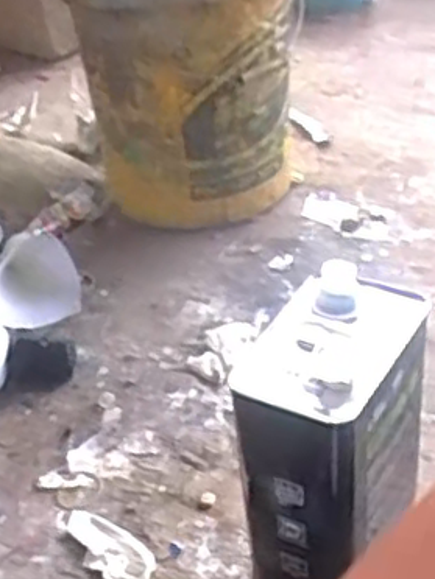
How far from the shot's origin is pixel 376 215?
1310 millimetres

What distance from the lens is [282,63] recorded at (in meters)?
1.22

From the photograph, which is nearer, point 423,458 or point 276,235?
point 423,458

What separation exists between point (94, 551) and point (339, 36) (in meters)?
1.16

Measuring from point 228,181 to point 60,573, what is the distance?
0.59 m

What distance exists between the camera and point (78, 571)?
2.925ft

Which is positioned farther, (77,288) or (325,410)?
(77,288)

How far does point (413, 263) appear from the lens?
1231mm

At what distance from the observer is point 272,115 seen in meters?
1.27

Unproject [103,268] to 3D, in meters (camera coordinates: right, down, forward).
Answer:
(-0.150, -0.027, 1.259)

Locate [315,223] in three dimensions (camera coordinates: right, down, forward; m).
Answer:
(0.133, -0.089, 1.314)

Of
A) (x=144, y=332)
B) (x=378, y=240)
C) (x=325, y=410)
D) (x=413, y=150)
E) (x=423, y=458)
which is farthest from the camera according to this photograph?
(x=413, y=150)

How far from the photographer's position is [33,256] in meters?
1.22

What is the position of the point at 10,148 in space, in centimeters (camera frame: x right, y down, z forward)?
(-29.7, -20.1, 137.6)

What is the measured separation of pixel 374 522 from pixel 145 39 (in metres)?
0.62

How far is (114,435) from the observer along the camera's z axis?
1038 millimetres

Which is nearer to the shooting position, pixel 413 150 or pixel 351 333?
pixel 351 333

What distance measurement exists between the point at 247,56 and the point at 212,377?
0.41 metres

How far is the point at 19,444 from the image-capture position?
3.380 ft

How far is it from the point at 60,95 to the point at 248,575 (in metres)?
1.05

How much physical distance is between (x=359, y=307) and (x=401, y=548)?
1.488 ft

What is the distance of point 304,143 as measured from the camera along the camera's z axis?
57.16 inches

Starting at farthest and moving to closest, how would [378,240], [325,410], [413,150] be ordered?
[413,150]
[378,240]
[325,410]
